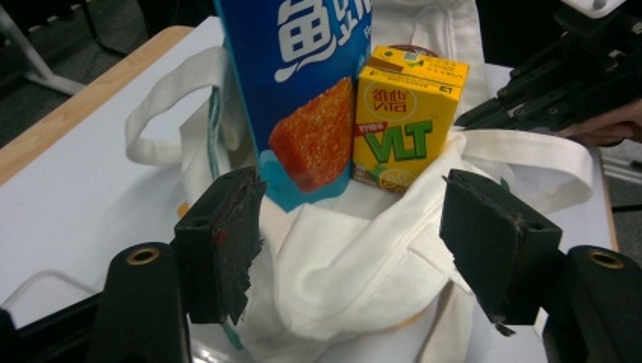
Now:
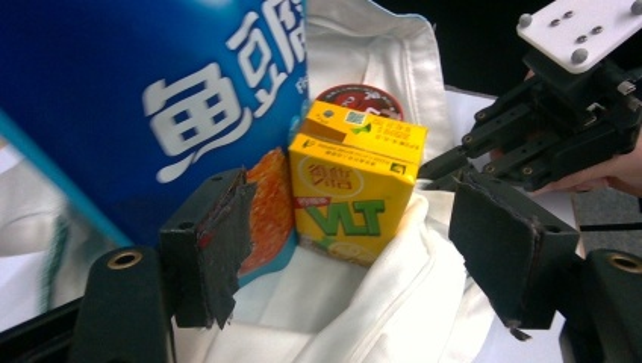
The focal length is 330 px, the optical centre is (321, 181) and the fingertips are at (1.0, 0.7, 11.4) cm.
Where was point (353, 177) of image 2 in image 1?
[409, 98]
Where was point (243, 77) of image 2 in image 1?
[334, 10]
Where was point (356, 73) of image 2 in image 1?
[404, 39]
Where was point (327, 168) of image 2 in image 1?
[388, 92]
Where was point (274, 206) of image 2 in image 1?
[341, 129]
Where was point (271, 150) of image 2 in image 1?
[345, 77]
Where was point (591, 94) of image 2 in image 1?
[612, 41]
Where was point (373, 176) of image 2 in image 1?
[425, 96]
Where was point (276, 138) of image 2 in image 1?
[349, 68]
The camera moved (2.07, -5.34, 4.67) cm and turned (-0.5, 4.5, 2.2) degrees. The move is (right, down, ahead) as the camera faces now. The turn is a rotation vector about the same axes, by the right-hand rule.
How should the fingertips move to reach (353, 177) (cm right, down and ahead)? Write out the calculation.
Match in image 1: (409, 98)
Lens distortion: small
Without the rotation = (409, 98) rotated by (0.5, -4.5, -2.2) degrees = (379, 94)
Disparity in y = 94 − 177 = -83 px
Pixels from centre = 94 − 181 = -87 px
Depth = (focal length × move down − pixels from centre × move ahead) / disparity = (330 × (-5.34) − (-87) × 4.67) / (-83) = (-1762.2 − (-406.29)) / (-83) = -1355.91 / (-83) = 16.3 cm
Right of the camera = (x − centre x) × depth / focal length = (353 − 321) × 16.3 / 330 = 1.6 cm
Down from the camera = (y − centre y) × depth / focal length = (177 − 181) × 16.3 / 330 = -0.2 cm
Offset = (right, down, depth) − fingertips = (1.6, -0.2, 16.3) − (1.0, 0.7, 11.4) = (0.6, -0.9, 4.9) cm
Between the fingers? no
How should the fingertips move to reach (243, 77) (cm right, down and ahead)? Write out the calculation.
Match in image 1: (334, 10)
Lens distortion: small
Without the rotation = (334, 10) rotated by (0.5, -4.5, -2.2) degrees = (301, 6)
Disparity in y = 6 − 77 = -71 px
Pixels from centre = 6 − 181 = -175 px
Depth = (focal length × move down − pixels from centre × move ahead) / disparity = (330 × (-5.34) − (-175) × 4.67) / (-71) = (-1762.2 − (-817.25)) / (-71) = -944.95 / (-71) = 13.3 cm
Right of the camera = (x − centre x) × depth / focal length = (243 − 321) × 13.3 / 330 = -3.1 cm
Down from the camera = (y − centre y) × depth / focal length = (77 − 181) × 13.3 / 330 = -4.2 cm
Offset = (right, down, depth) − fingertips = (-3.1, -4.2, 13.3) − (1.0, 0.7, 11.4) = (-4.1, -4.9, 1.9) cm
Between the fingers? no
